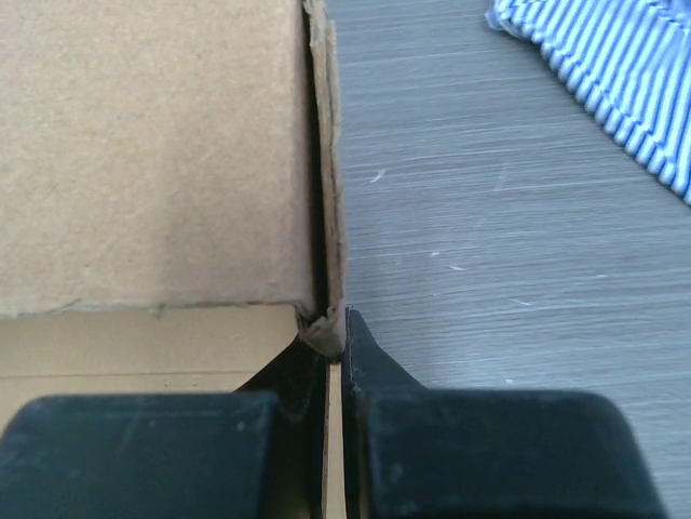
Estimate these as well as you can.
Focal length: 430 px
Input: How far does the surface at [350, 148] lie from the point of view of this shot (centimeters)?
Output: That's 32.6 centimeters.
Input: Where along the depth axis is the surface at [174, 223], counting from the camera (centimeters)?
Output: Roughly 7.6 centimeters from the viewpoint.
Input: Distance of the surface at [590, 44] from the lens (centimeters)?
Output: Roughly 33.1 centimeters from the viewpoint.
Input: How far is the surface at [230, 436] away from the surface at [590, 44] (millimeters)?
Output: About 408 millimeters, straight-line.
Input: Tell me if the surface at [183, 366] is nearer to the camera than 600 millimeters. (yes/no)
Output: yes
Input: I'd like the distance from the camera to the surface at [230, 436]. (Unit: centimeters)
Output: Around 3.3 centimeters.
